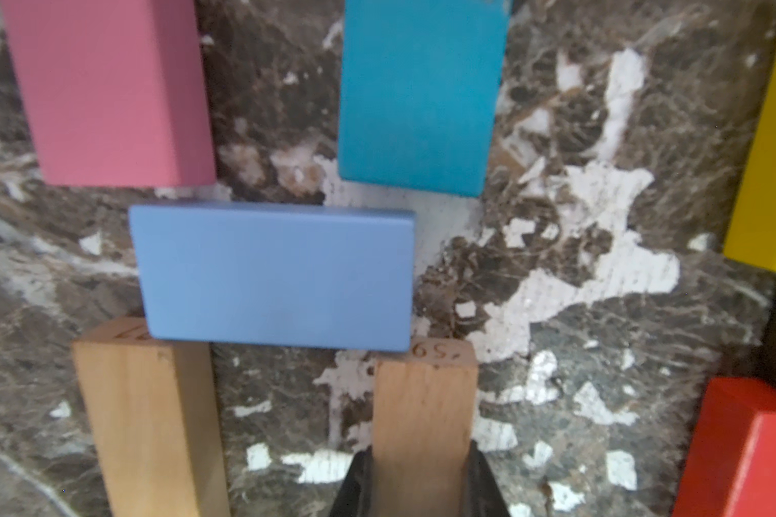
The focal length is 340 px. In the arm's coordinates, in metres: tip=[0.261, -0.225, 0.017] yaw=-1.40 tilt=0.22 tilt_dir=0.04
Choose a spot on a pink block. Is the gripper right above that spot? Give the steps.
Pink block: at (105, 76)
Going straight down, the gripper lands at: (419, 468)
Gap right in the picture ≈ -0.059 m
Gap up in the picture ≈ 0.091 m
Picture right, in the arm's axes = (cos(yaw), sin(yaw)) = (cos(-1.40), sin(-1.40)) = (0.170, -0.985)
Picture up, in the arm's axes = (-sin(yaw), cos(yaw)) = (0.985, 0.170)
Move = gap right × picture right + gap up × picture up = -0.059 × (0.170, -0.985) + 0.091 × (0.985, 0.170) = (0.080, 0.074) m
New position = tip + move = (0.261, -0.225) + (0.080, 0.074) = (0.341, -0.151) m
Distance to move = √(0.080² + 0.074²) = 0.109 m
Lined up (within 0.02 m)? 0.109 ≥ 0.02, so no
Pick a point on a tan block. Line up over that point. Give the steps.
Tan block: at (152, 458)
Going straight down, the gripper lands at: (419, 468)
Gap right in the picture ≈ -0.070 m
Gap up in the picture ≈ 0.008 m
Picture right, in the arm's axes = (cos(yaw), sin(yaw)) = (cos(-1.40), sin(-1.40)) = (0.170, -0.985)
Picture up, in the arm's axes = (-sin(yaw), cos(yaw)) = (0.985, 0.170)
Move = gap right × picture right + gap up × picture up = -0.070 × (0.170, -0.985) + 0.008 × (0.985, 0.170) = (-0.004, 0.070) m
New position = tip + move = (0.261, -0.225) + (-0.004, 0.070) = (0.257, -0.155) m
Distance to move = √((-0.004)² + 0.070²) = 0.070 m
Lined up to begin with (within 0.02 m)? 0.070 ≥ 0.02, so no
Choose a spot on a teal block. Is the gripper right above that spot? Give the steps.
Teal block: at (422, 76)
Going straight down, the gripper lands at: (419, 468)
Gap right in the picture ≈ 0.000 m
Gap up in the picture ≈ 0.090 m
Picture right, in the arm's axes = (cos(yaw), sin(yaw)) = (cos(-1.40), sin(-1.40)) = (0.170, -0.985)
Picture up, in the arm's axes = (-sin(yaw), cos(yaw)) = (0.985, 0.170)
Move = gap right × picture right + gap up × picture up = 0.000 × (0.170, -0.985) + 0.090 × (0.985, 0.170) = (0.089, 0.015) m
New position = tip + move = (0.261, -0.225) + (0.089, 0.015) = (0.350, -0.210) m
Distance to move = √(0.089² + 0.015²) = 0.090 m
Lined up (within 0.02 m)? 0.090 ≥ 0.02, so no
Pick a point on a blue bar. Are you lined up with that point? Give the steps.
Blue bar: at (273, 275)
Going straight down, the gripper lands at: (419, 468)
Gap right in the picture ≈ -0.032 m
Gap up in the picture ≈ 0.054 m
Picture right, in the arm's axes = (cos(yaw), sin(yaw)) = (cos(-1.40), sin(-1.40)) = (0.170, -0.985)
Picture up, in the arm's axes = (-sin(yaw), cos(yaw)) = (0.985, 0.170)
Move = gap right × picture right + gap up × picture up = -0.032 × (0.170, -0.985) + 0.054 × (0.985, 0.170) = (0.048, 0.041) m
New position = tip + move = (0.261, -0.225) + (0.048, 0.041) = (0.309, -0.184) m
Distance to move = √(0.048² + 0.041²) = 0.063 m
Lined up (within 0.02 m)? 0.063 ≥ 0.02, so no
